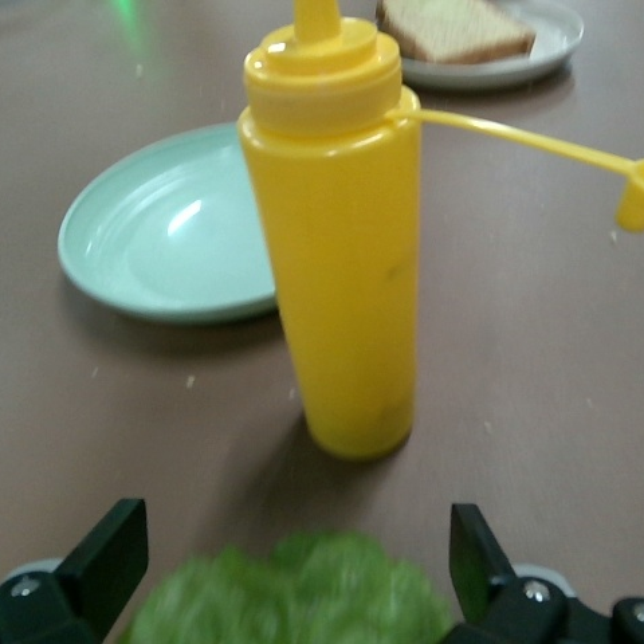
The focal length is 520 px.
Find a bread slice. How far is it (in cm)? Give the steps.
Location: (448, 32)
Edges: (387, 32), (534, 32)
Apparent span = 534 − 387 = 147 px
Actual span ≈ 13.7 cm
Depth = focal length × actual span ÷ apparent span = 520 × 13.7 ÷ 147 = 48.5 cm
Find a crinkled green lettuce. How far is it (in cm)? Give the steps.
Location: (326, 586)
Edges: (156, 588), (431, 588)
Apparent span = 431 − 156 = 275 px
Actual span ≈ 8.8 cm
Depth = focal length × actual span ÷ apparent span = 520 × 8.8 ÷ 275 = 16.6 cm
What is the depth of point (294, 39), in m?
0.117
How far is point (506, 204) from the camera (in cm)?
32.9
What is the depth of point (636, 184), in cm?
9.9
